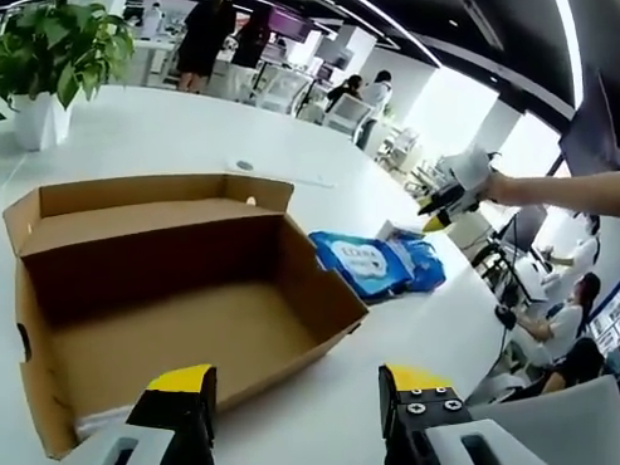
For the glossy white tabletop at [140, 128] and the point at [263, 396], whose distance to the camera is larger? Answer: glossy white tabletop at [140, 128]
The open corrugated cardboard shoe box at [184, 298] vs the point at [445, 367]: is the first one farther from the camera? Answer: nope
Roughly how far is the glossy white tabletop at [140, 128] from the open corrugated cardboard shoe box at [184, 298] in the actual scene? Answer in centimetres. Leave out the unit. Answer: 48.8
